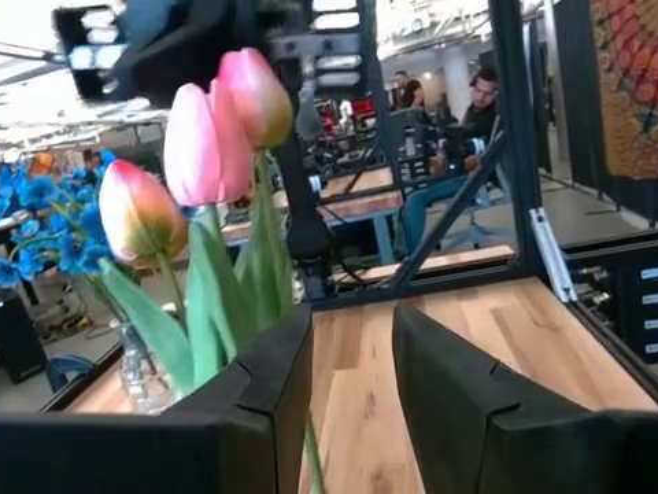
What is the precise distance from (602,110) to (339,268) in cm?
363.0

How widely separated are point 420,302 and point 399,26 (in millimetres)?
4031

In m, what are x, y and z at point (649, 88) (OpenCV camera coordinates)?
(2.213, -1.095, 3.112)

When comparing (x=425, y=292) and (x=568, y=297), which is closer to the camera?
(x=568, y=297)

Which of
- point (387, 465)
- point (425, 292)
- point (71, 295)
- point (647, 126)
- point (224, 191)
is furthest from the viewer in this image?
point (71, 295)

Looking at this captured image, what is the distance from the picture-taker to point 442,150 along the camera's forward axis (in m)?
2.034

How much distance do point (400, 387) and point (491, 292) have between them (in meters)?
0.665

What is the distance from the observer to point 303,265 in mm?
773

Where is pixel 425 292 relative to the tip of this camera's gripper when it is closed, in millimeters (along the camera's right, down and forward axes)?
(159, 59, 659)

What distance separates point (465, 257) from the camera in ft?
2.800

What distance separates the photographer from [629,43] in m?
3.142

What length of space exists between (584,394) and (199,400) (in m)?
0.482

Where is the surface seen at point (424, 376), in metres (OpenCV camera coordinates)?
(0.018, 0.024, 0.082)

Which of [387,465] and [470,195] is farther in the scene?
[470,195]

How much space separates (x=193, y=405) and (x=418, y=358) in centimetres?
4.4

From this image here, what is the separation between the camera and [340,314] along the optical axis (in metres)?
0.760

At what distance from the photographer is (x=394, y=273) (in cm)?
78.7

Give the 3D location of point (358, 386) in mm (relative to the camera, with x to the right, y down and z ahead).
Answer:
(36, 169, 540)

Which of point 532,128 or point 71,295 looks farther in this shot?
point 71,295

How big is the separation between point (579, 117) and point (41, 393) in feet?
15.278

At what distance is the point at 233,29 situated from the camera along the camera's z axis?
0.728 ft

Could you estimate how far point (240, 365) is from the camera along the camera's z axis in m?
0.072

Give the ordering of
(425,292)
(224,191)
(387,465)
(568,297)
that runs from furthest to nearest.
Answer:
(425,292) → (568,297) → (387,465) → (224,191)

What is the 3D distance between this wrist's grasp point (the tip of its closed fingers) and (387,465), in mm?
348

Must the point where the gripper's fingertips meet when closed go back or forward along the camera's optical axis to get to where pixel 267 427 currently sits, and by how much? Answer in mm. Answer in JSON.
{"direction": "back", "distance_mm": 56}

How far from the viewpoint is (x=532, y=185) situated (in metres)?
0.695

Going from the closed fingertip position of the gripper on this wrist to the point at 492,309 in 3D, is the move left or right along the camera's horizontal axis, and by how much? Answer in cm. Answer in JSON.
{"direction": "right", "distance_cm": 23.4}
